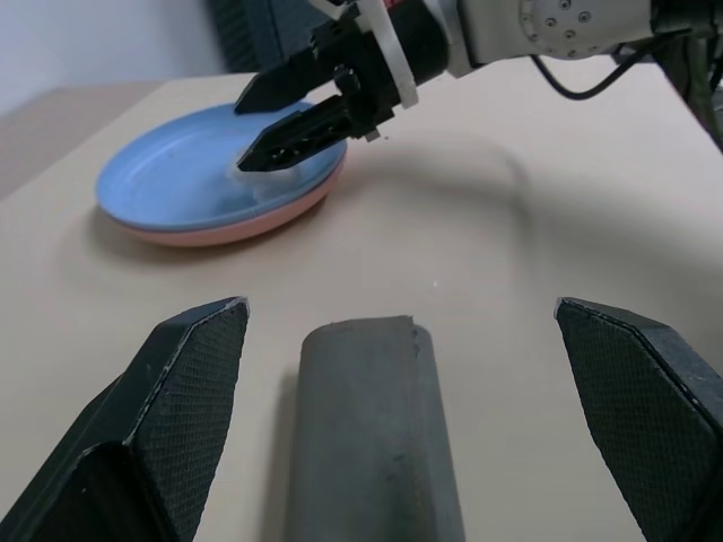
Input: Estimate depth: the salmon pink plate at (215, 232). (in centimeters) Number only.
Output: 27
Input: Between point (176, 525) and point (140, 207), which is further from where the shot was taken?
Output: point (140, 207)
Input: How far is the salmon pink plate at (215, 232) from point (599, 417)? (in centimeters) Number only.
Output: 24
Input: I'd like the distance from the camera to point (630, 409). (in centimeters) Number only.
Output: 7
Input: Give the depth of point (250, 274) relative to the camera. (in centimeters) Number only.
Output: 27
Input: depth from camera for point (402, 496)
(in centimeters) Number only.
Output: 14
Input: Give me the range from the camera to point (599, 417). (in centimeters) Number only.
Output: 9
